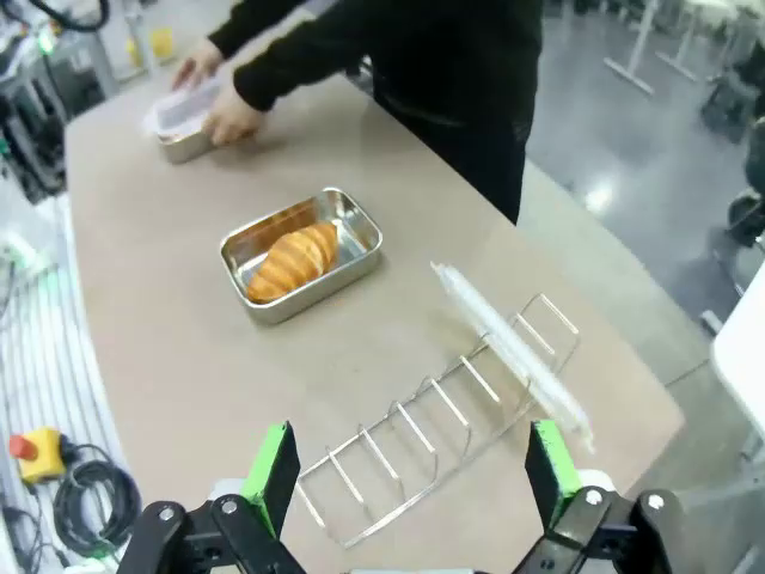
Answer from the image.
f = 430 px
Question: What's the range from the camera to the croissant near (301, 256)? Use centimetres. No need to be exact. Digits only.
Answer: 52

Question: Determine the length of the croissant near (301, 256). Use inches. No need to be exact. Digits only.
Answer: 5

